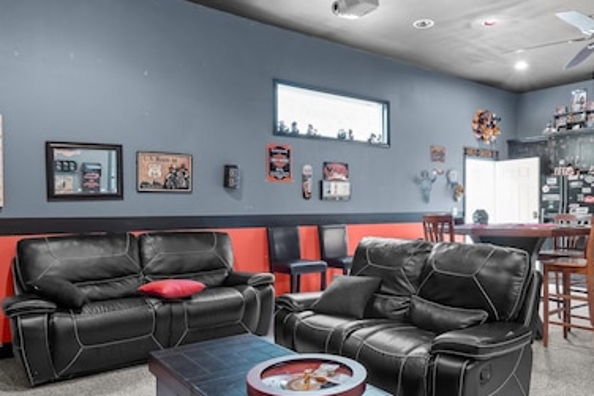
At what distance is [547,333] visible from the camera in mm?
3989

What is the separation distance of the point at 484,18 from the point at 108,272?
458cm

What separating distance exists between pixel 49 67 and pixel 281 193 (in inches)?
99.7

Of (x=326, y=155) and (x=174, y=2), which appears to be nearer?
(x=174, y=2)

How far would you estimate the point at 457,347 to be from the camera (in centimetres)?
215

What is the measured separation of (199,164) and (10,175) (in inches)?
64.8

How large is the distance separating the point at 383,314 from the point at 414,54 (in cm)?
461

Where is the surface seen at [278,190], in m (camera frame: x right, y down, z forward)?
(-0.19, -0.08, 5.79)

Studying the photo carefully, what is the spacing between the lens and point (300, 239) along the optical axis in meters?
5.89

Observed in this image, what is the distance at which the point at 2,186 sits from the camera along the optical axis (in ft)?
13.9

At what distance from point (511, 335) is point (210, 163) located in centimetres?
372

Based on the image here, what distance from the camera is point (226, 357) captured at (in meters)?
2.49

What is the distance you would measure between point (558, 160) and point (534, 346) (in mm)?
4551

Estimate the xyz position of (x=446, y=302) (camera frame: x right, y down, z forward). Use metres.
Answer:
(0.89, 0.62, 2.86)

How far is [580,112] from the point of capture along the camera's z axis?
7413 millimetres

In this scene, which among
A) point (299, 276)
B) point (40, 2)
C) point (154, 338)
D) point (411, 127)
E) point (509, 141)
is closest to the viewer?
point (154, 338)

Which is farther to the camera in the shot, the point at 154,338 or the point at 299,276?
the point at 299,276

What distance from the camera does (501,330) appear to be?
234 cm

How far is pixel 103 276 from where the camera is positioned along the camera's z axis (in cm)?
424

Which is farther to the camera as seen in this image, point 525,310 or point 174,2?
point 174,2

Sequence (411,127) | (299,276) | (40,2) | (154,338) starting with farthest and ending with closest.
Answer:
(411,127), (299,276), (40,2), (154,338)

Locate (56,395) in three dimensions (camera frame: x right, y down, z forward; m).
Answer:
(-1.53, 1.27, 3.25)

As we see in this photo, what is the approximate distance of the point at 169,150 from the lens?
507cm
